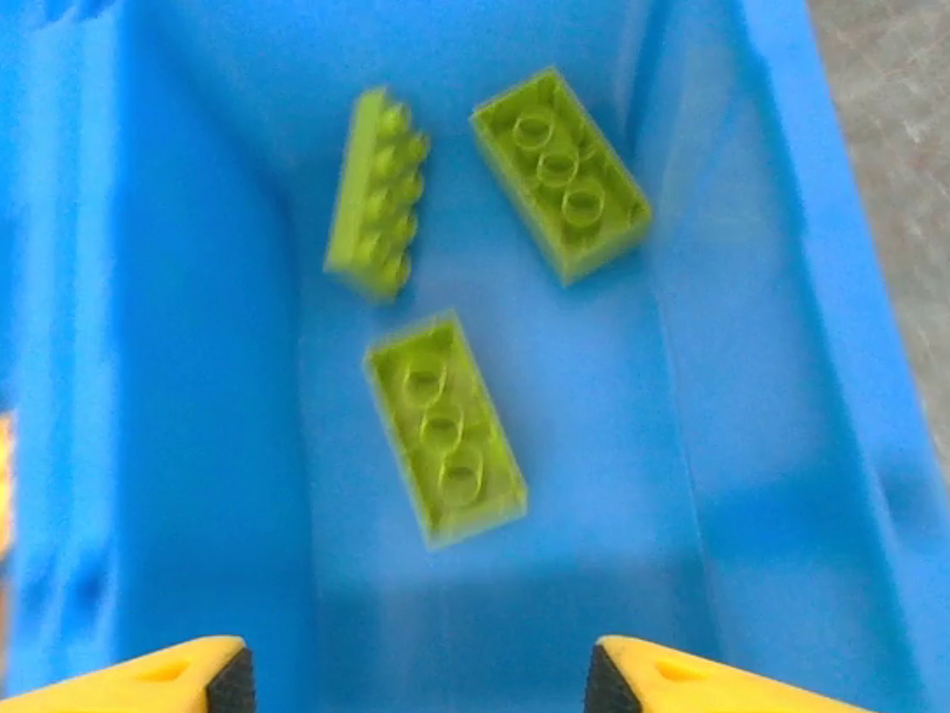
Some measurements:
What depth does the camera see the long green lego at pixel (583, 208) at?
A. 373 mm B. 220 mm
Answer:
B
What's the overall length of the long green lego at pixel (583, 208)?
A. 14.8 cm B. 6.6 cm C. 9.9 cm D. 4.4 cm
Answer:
B
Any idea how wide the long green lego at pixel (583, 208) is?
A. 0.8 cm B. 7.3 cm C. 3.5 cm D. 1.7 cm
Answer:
C
